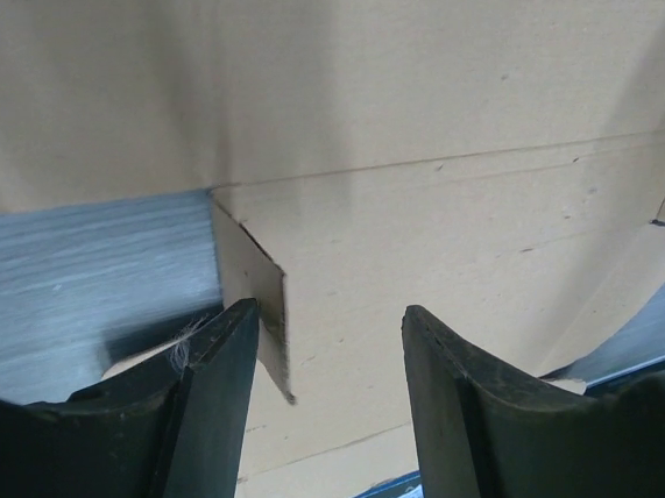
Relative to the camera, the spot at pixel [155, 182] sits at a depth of 14.9 cm.
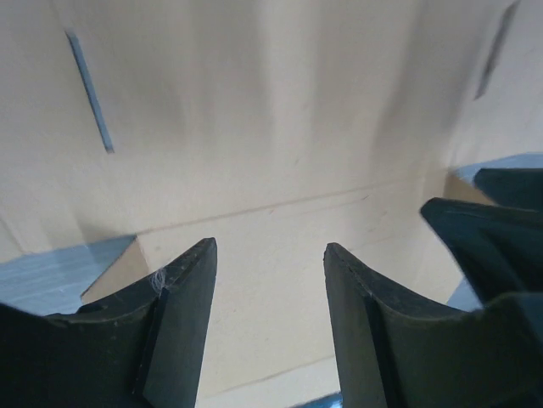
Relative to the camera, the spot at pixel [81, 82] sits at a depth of 15.9 cm.
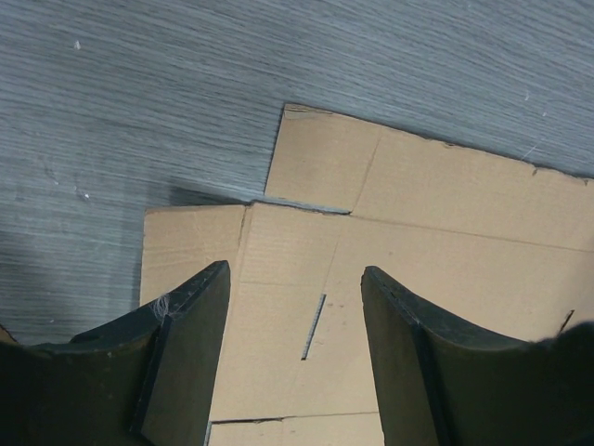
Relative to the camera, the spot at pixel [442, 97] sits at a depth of 21.9 cm.
